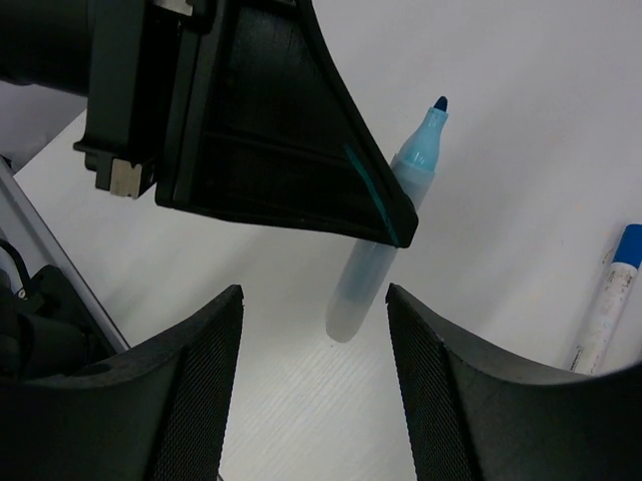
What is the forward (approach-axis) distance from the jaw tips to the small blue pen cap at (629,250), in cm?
8.2 centimetres
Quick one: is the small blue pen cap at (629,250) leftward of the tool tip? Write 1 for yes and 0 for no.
0
